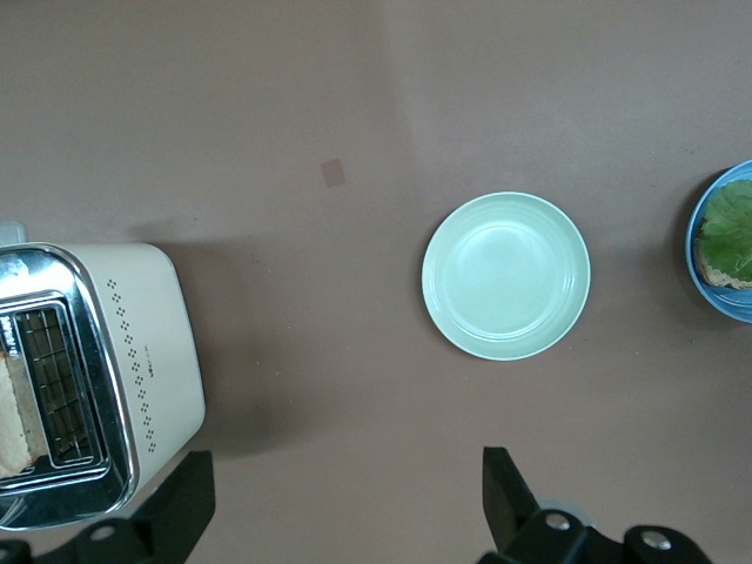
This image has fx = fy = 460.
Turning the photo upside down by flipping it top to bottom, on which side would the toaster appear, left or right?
left
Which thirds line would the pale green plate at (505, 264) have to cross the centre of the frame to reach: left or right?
left
